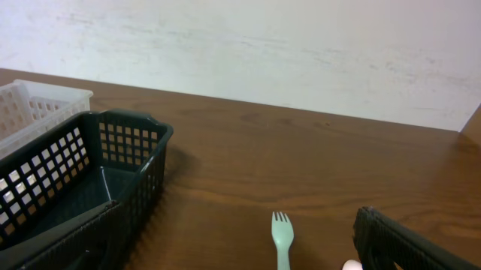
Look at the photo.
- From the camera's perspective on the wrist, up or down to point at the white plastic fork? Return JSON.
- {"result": "down"}
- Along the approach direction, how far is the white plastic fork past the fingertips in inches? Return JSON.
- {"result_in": 5.5}
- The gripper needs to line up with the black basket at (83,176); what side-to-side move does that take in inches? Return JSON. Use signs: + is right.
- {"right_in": -8.2}
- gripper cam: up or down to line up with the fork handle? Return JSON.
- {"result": "down"}
